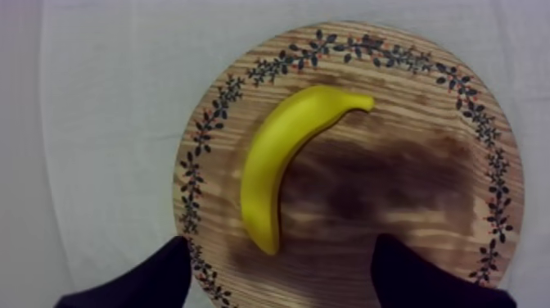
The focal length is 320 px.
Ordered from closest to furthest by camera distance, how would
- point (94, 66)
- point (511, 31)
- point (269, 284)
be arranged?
point (511, 31), point (269, 284), point (94, 66)

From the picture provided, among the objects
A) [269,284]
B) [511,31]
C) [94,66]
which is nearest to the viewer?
[511,31]

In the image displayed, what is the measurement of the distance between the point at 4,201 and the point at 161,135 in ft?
0.83

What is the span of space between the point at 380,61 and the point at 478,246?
0.18 metres

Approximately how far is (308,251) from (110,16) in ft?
1.17

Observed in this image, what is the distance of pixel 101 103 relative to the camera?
353 mm

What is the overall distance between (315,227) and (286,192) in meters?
0.04

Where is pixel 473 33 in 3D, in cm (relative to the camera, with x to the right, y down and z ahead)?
(16.6, -10.3, 21.1)

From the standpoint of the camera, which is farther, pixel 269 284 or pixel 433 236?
pixel 269 284

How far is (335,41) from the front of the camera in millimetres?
245

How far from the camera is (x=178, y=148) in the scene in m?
0.32

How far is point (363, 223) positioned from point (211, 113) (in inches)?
6.68

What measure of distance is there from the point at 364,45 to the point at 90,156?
0.35 metres

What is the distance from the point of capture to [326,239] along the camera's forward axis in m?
0.28

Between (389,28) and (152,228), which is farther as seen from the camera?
(152,228)

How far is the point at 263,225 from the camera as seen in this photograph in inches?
10.48

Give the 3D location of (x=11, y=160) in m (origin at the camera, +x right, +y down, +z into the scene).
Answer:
(-0.365, 0.004, 0.325)

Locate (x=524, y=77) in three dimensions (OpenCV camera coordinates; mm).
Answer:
(212, -68, 201)

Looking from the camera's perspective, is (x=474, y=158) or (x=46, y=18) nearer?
(x=474, y=158)

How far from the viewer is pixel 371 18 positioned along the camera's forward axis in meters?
0.24

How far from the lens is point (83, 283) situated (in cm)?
40.8

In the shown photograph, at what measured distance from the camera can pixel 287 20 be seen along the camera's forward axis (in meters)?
0.26

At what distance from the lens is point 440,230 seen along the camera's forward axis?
241mm
